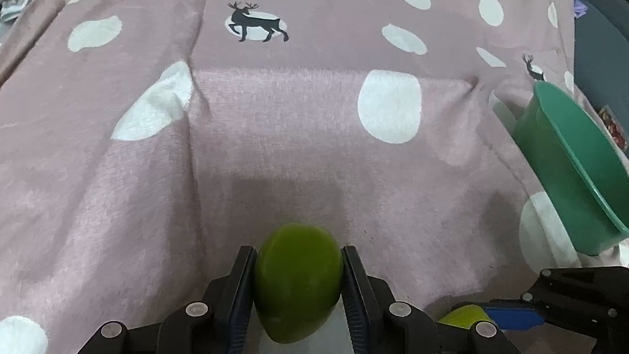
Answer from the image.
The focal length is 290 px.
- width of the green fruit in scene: 3 cm
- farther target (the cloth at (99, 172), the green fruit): The cloth
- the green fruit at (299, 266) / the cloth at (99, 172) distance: 12 cm
